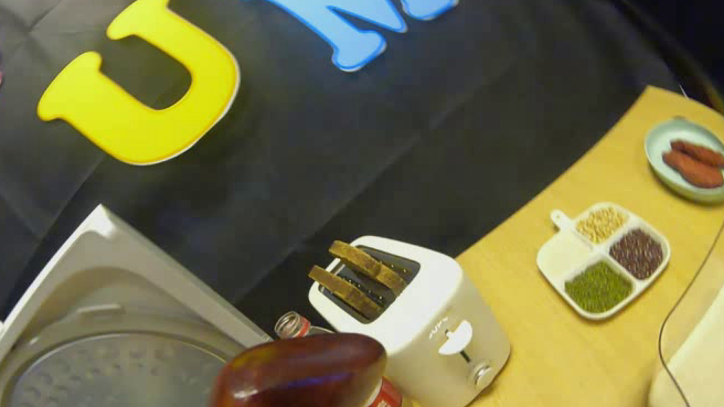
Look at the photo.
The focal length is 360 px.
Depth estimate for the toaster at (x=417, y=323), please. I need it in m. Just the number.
0.278
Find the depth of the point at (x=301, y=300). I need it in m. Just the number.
0.580
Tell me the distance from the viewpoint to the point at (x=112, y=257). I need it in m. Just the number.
0.128
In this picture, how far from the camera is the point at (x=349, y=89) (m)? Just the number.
0.552
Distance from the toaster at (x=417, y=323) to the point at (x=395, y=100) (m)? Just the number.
0.418
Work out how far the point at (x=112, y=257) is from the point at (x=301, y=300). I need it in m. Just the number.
0.481
